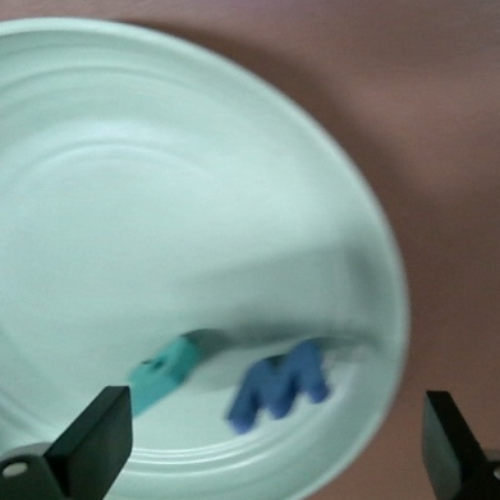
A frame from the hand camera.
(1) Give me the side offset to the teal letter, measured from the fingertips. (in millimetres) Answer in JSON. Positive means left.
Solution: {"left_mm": 42}
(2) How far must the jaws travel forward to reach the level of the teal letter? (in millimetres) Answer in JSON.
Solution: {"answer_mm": 15}
